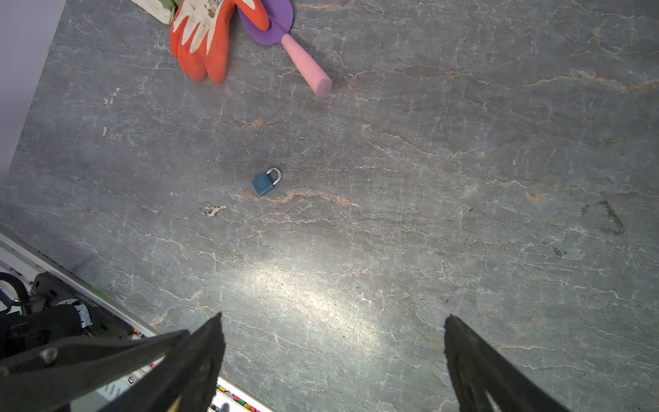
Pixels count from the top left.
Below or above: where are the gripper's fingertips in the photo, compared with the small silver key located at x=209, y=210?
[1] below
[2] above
1
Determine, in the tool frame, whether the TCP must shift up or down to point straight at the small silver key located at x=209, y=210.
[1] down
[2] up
1
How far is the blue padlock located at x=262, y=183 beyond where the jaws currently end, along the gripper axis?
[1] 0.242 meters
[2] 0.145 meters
1
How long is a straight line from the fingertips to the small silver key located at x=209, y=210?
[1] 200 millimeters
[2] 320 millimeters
2
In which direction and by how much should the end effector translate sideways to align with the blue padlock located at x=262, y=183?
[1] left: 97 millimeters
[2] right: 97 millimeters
1
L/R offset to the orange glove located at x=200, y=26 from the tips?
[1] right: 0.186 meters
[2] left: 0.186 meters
2
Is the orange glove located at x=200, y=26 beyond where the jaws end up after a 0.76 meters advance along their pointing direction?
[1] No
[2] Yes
1
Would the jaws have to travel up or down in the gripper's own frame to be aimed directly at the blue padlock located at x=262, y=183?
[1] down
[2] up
1
